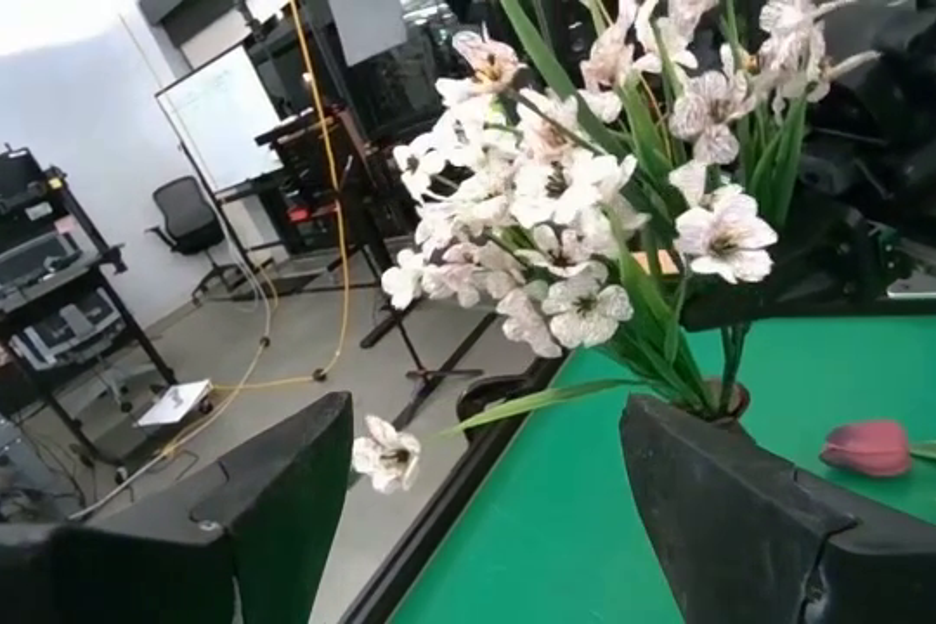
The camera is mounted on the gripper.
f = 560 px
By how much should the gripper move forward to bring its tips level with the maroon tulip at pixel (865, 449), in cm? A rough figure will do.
22
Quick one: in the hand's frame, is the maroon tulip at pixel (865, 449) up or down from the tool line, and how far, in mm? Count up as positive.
-153
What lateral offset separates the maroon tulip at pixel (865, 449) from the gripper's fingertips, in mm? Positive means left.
-271
